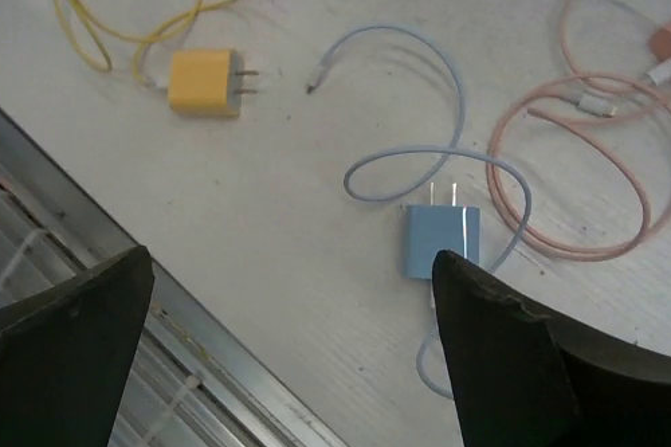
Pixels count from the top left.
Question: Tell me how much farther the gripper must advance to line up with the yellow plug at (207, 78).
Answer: 195 mm.

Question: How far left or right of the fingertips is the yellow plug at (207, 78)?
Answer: Left by 64 mm.

